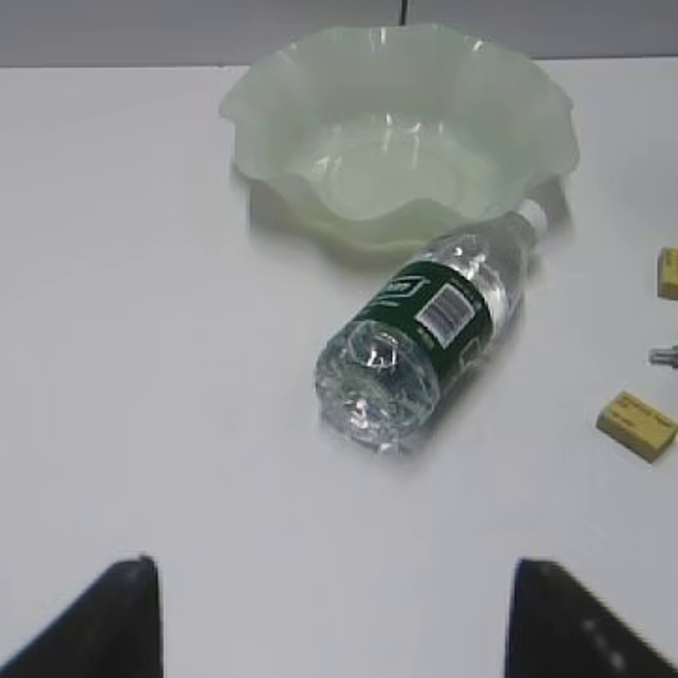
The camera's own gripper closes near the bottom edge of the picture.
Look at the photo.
the bottle distance from viewpoint: 16.5 inches.
the bottle lateral side vs the fingertips: Right.
